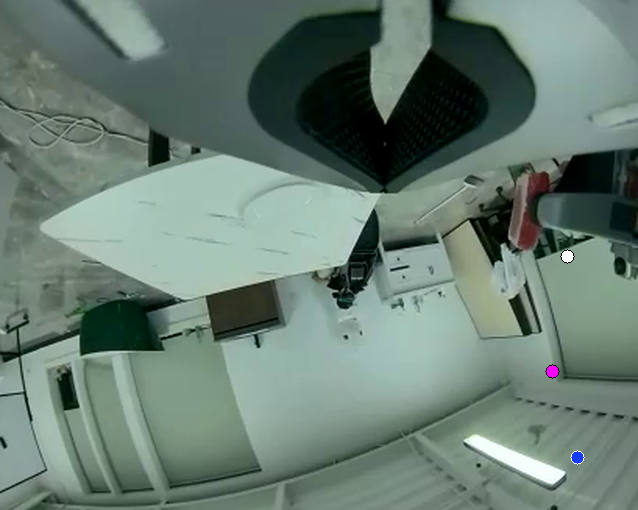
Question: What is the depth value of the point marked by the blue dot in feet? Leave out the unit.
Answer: 2.7

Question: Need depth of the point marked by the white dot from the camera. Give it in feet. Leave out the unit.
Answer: 6.8

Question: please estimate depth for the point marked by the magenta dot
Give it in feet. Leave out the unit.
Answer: 6.6

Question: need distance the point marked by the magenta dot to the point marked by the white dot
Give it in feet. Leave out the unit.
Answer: 5.6

